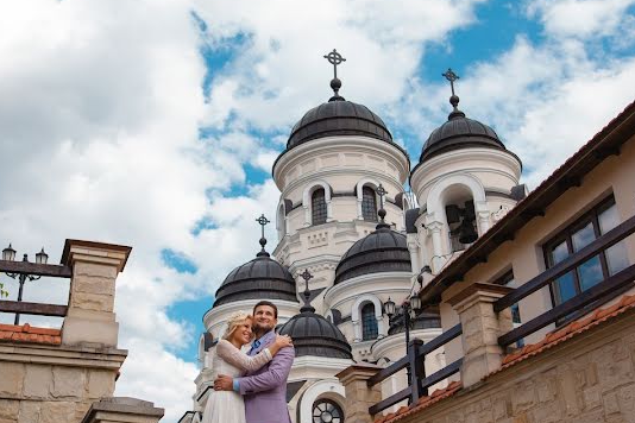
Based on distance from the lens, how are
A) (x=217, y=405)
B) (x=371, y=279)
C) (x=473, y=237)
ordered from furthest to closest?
(x=371, y=279)
(x=473, y=237)
(x=217, y=405)

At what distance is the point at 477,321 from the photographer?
9013 mm

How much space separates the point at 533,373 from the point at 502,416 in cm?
70

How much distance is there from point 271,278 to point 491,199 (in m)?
14.1

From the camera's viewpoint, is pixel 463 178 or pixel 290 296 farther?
pixel 290 296

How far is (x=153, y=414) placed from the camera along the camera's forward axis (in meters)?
5.57

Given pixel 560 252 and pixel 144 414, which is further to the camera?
pixel 560 252

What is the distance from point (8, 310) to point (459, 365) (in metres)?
5.51

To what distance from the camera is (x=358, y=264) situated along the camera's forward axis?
1454 inches

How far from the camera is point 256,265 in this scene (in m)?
40.0

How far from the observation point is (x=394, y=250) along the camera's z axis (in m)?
36.6

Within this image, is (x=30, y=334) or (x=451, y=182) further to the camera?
(x=451, y=182)

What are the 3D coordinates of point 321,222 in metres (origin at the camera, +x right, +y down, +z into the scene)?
(0.22, 0.65, 42.44)

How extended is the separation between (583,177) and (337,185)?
1212 inches

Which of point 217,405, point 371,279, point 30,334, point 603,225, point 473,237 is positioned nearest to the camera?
point 217,405

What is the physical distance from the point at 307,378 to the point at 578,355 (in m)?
21.9

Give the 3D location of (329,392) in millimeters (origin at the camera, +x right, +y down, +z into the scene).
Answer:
(462, 6773, 27913)

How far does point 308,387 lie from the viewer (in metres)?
27.8

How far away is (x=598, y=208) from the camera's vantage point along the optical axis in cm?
1171

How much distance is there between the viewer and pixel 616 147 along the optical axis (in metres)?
11.1

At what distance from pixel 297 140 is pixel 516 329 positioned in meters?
36.9

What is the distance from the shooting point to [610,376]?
6924 millimetres

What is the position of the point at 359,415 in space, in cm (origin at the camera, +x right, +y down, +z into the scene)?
(67, 325, 1193)
